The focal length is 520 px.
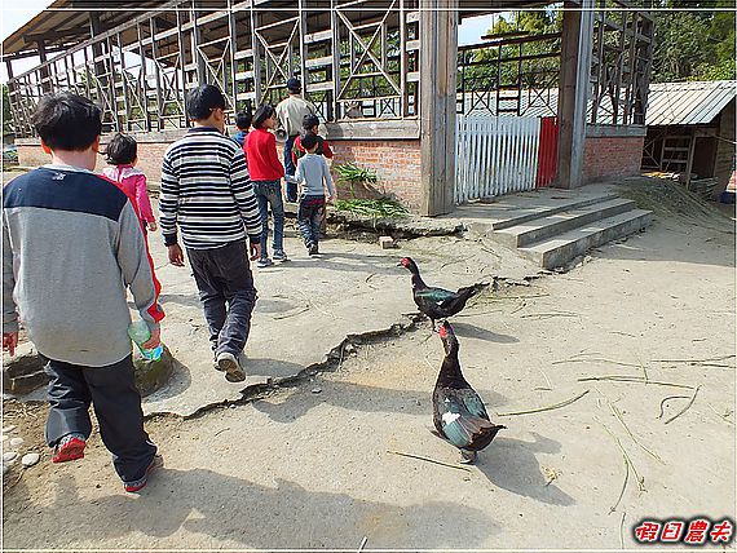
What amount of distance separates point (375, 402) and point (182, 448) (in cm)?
120

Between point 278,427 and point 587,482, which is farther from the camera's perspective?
point 278,427

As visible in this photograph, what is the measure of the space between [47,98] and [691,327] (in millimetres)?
5120

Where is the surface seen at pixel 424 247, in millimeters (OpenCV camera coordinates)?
(760, -392, 6978)

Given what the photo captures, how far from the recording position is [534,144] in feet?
32.5

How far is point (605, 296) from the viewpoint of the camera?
5.56 meters

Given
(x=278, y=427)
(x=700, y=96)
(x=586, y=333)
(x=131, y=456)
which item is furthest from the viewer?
(x=700, y=96)

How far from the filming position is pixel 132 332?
238cm

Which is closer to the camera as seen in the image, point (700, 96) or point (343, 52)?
point (343, 52)

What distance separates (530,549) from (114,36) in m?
16.1

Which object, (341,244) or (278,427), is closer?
(278,427)

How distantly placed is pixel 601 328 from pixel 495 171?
493cm

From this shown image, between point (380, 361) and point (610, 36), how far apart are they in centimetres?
2667

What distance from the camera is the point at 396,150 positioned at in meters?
7.98

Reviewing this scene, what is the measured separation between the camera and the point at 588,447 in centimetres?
289

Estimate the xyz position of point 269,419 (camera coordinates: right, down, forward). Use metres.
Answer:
(-0.61, 0.88, 3.16)

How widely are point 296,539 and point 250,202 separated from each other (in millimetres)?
2098

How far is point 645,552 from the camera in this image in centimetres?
220

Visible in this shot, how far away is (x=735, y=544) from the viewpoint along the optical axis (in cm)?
224

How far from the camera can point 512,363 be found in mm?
3926

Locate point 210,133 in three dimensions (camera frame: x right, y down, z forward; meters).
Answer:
(-1.01, -0.91, 3.29)

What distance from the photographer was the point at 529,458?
2805 millimetres

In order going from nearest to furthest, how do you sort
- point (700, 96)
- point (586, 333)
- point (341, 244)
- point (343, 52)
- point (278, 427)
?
1. point (278, 427)
2. point (586, 333)
3. point (341, 244)
4. point (343, 52)
5. point (700, 96)
